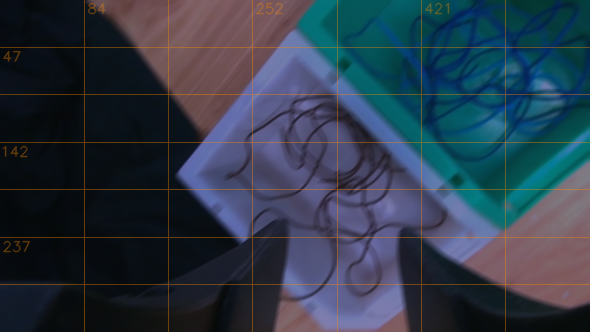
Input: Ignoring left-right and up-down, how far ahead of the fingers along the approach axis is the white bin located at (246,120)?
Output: 3.6 inches in the pointing direction.
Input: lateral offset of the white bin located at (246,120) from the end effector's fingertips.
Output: Should be 2.5 inches left.
